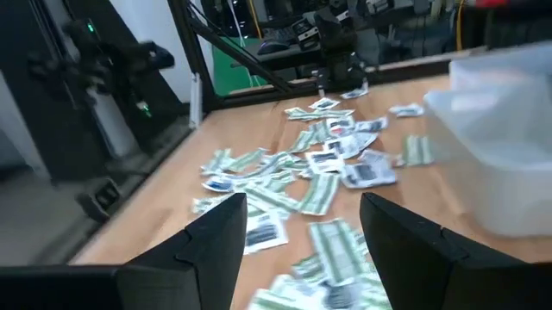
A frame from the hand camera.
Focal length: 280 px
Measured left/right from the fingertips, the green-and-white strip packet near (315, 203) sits 3.2 centimeters right.
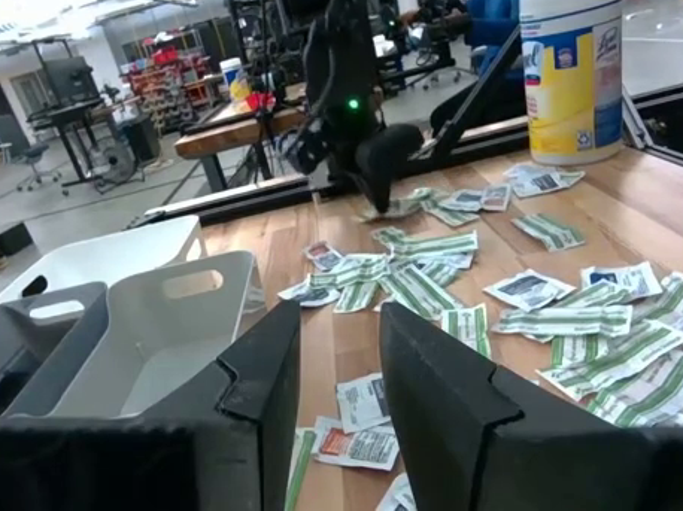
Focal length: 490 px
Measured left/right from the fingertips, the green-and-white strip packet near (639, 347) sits 21.0 centimeters right.
